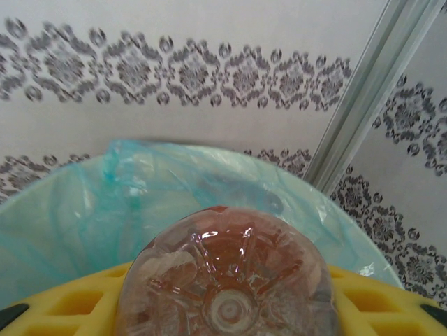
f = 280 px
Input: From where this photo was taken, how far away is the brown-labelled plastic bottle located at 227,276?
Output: 0.066 metres.
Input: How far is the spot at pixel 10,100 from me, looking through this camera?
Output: 0.250 metres.
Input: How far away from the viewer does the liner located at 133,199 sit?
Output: 0.238 metres.
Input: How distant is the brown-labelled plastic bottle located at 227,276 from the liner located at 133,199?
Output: 0.189 metres.
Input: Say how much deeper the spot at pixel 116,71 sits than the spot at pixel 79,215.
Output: 0.049 metres.
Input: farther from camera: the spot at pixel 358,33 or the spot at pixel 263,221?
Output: The spot at pixel 358,33.
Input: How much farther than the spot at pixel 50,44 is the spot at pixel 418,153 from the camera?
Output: 0.072 metres.
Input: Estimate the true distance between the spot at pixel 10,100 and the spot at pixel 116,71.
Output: 0.099 metres.
